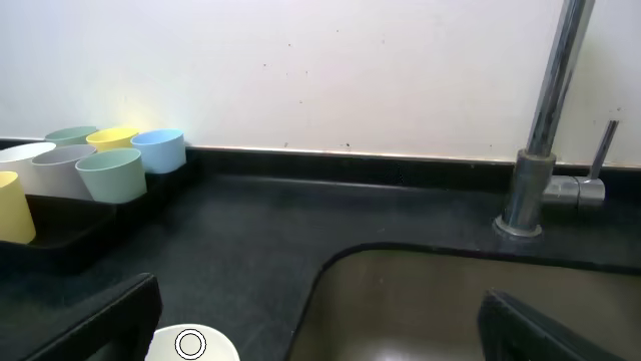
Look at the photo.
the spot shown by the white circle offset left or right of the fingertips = 7.6cm left.
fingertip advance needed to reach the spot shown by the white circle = 5.2cm.
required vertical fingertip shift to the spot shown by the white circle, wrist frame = 9.6cm down.
